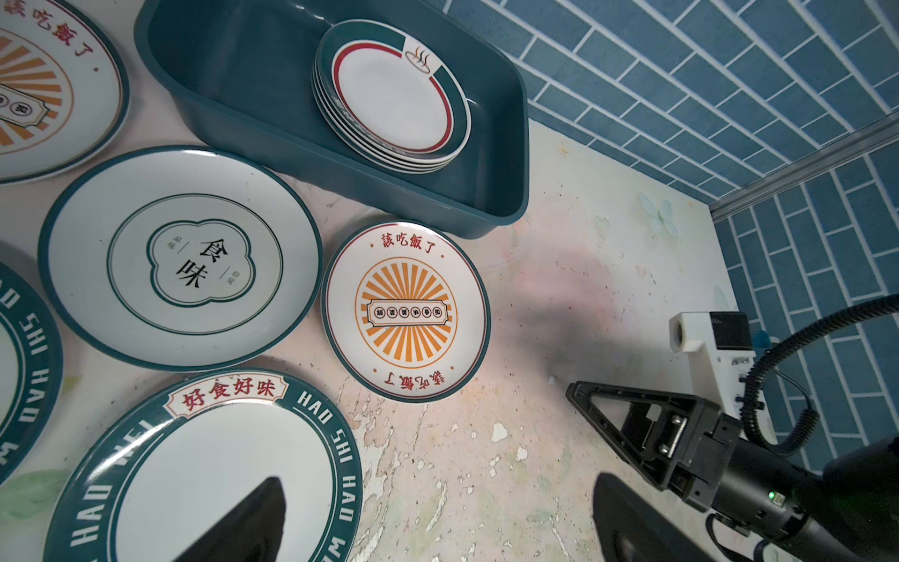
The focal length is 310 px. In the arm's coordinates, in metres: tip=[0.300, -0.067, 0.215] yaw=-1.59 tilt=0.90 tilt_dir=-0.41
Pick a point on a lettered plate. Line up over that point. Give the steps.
Lettered plate: pixel (232, 428)
Where the gripper would land: (330, 452)
Error right in the picture ≈ -0.074 m
Error up in the picture ≈ 0.019 m
Picture right, in the arm's axes = (cos(yaw), sin(yaw)) = (cos(-1.59), sin(-1.59)) = (-0.019, -1.000)
Picture up, in the arm's axes = (-sin(yaw), cos(yaw)) = (1.000, -0.019)
Move = error right × picture right + error up × picture up = -0.074 × (-0.019, -1.000) + 0.019 × (1.000, -0.019) = (0.020, 0.074) m
Goal = tip + move = (0.300, -0.067) + (0.020, 0.074) = (0.320, 0.007) m
Length of the move = √(0.020² + 0.074²) = 0.077 m
Already lined up (within 0.02 m)? 0.077 ≥ 0.02, so no
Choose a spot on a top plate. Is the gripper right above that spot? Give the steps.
Top plate: pixel (394, 92)
Where the gripper would land: (330, 452)
Error right in the picture ≈ 0.029 m
Error up in the picture ≈ 0.366 m
Picture right, in the arm's axes = (cos(yaw), sin(yaw)) = (cos(-1.59), sin(-1.59)) = (-0.019, -1.000)
Picture up, in the arm's axes = (-sin(yaw), cos(yaw)) = (1.000, -0.019)
Move = error right × picture right + error up × picture up = 0.029 × (-0.019, -1.000) + 0.366 × (1.000, -0.019) = (0.365, -0.036) m
Goal = tip + move = (0.300, -0.067) + (0.365, -0.036) = (0.665, -0.103) m
Length of the move = √(0.365² + (-0.036)²) = 0.367 m
Lined up (within 0.02 m)? 0.367 ≥ 0.02, so no
